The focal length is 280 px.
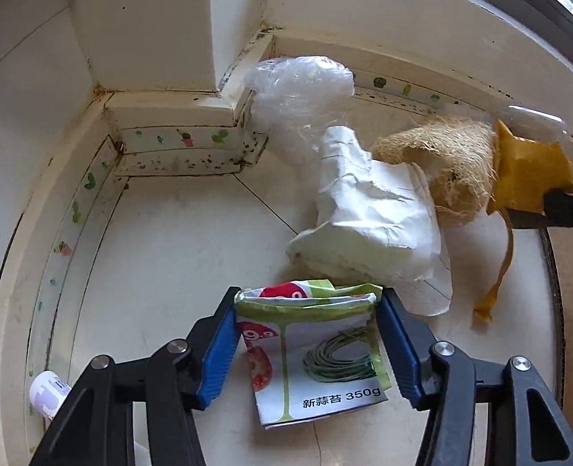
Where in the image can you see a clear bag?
(300,99)

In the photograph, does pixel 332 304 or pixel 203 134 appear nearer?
pixel 332 304

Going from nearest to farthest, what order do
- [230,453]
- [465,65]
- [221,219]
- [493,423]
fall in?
[493,423] < [230,453] < [221,219] < [465,65]

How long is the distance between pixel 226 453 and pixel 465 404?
3.41 inches

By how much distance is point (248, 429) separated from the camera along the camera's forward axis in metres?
0.09

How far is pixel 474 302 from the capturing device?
0.363ft

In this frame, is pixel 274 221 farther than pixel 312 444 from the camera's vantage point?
Yes

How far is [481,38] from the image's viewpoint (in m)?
0.14

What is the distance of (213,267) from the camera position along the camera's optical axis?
0.11 m

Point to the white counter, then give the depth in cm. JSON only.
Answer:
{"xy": [174, 243], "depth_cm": 11.6}

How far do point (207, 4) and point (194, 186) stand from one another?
8.8cm

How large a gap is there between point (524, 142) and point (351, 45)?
0.14 metres

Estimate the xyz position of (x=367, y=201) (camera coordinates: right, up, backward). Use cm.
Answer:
(2.7, 1.1, -9.0)

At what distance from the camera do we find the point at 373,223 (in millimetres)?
85

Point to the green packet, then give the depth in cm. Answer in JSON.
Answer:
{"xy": [313, 338], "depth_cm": 9.5}

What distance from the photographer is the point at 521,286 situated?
114 millimetres

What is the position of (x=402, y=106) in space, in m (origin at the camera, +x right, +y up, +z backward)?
(0.079, 0.088, -0.166)

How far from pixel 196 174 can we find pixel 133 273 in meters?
0.06

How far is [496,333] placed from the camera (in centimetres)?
10.3

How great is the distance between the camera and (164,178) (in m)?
0.13
